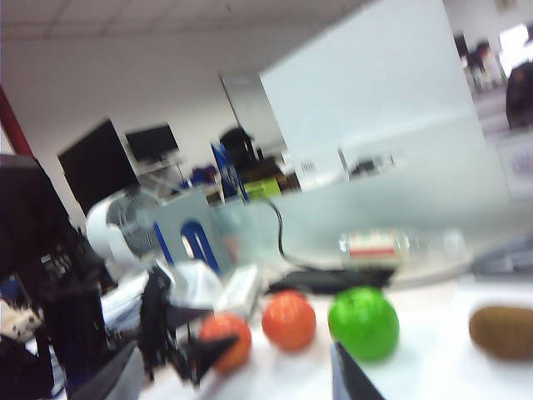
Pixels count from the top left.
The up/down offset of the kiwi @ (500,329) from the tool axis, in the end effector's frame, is 203 millimetres down.
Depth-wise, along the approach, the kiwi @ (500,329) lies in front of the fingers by 177 millimetres.
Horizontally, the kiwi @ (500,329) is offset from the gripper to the right.
